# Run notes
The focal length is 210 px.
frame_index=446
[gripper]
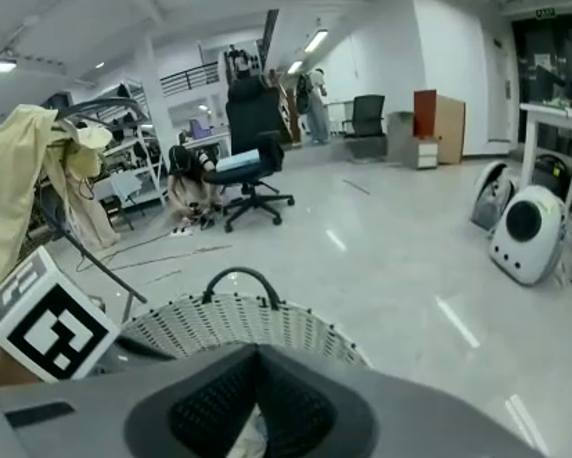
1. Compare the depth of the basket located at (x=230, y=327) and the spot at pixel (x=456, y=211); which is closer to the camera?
basket located at (x=230, y=327)
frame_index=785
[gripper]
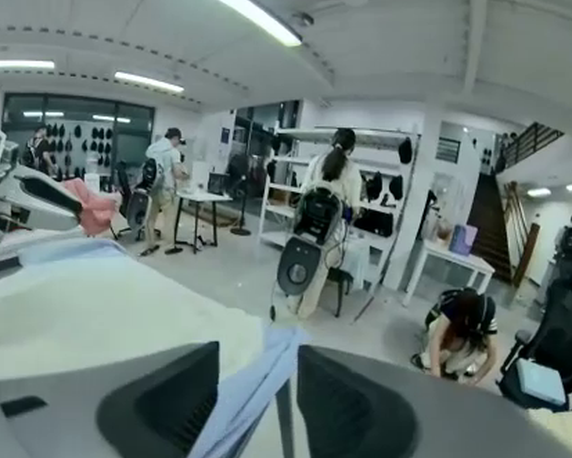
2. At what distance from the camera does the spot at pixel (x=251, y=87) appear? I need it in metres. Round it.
3.8
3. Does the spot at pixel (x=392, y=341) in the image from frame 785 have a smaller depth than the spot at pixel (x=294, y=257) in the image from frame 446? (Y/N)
N
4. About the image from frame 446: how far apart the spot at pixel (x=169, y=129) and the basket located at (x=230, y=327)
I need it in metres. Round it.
3.5
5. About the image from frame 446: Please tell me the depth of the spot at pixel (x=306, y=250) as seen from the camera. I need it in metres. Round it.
1.2
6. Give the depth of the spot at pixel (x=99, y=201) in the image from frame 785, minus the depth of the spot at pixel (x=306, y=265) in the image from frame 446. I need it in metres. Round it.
1.2
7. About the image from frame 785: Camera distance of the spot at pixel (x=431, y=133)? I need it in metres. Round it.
2.3
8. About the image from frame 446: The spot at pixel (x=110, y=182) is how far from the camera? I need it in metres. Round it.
1.8
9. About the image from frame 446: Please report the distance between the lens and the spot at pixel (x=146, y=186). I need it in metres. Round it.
3.1
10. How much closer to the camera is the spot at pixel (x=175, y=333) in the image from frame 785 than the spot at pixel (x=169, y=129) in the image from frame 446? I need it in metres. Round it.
2.7
